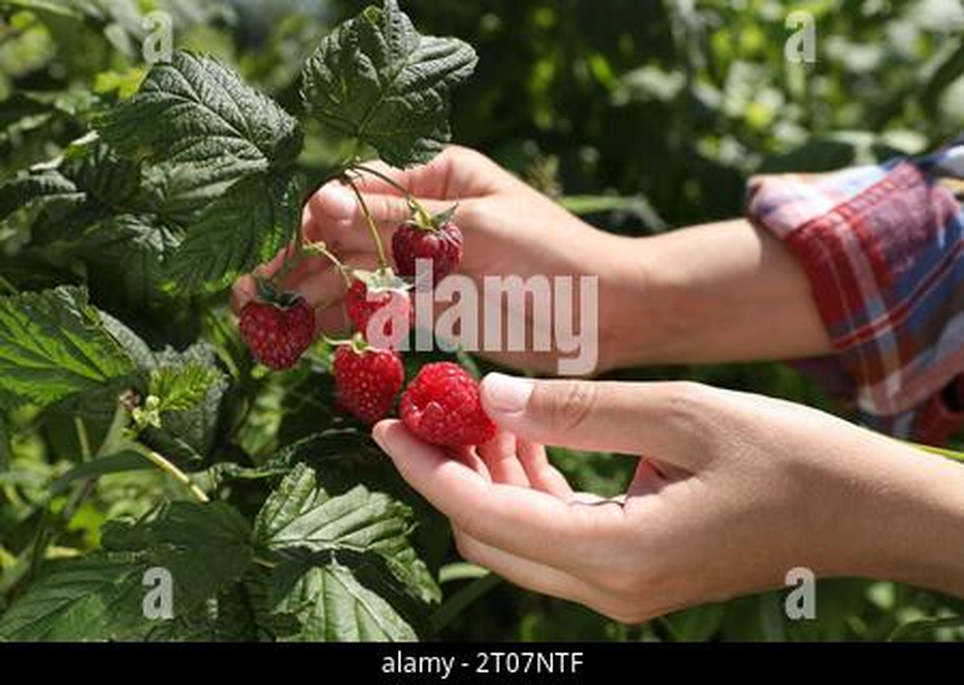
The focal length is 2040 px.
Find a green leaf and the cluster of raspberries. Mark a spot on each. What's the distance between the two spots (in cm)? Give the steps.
Green leaf: at (202, 120), depth ~ 51.5 cm
Cluster of raspberries: at (384, 364), depth ~ 54.8 cm
Offset in the image plane ~ 7.6 cm
Depth offset = 54.8 - 51.5 = 3.3 cm
Total distance = sqrt(offset in the image plane**2 + depth offset**2) = sqrt(7.6**2 + 3.3**2) = 8.3 cm
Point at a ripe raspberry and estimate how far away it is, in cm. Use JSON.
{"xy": [446, 407], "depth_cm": 54.2}
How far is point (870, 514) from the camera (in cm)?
54.8
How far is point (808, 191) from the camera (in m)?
0.716
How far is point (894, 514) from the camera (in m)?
0.552
